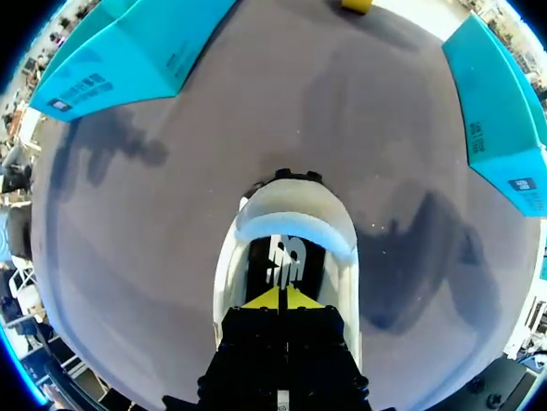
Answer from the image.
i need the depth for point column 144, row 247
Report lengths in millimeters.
The depth is 190 millimetres.
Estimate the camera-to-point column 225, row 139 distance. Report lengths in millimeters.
Close to 189 millimetres.
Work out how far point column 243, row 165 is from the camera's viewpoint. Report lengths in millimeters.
187 millimetres or so.
